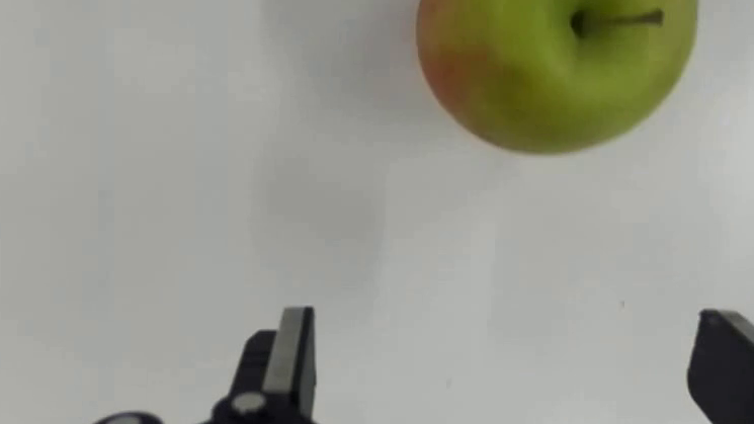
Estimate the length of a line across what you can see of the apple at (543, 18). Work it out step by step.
True size ≈ 6.8 cm
Edge pixels: (417, 18), (695, 18)
Size in pixels = 695 − 417 = 278 px
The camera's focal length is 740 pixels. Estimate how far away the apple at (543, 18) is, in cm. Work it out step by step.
Distance = focal length × true size ÷ size in pixels = 740 × 6.8 ÷ 278 = 18.1 cm
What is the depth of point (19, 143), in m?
0.230
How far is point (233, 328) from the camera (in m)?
0.254
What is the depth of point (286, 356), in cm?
13.6
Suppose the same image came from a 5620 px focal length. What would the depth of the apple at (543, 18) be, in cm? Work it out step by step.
Distance = focal length × true size ÷ size in pixels = 5620 × 6.8 ÷ 278 = 137.5 cm
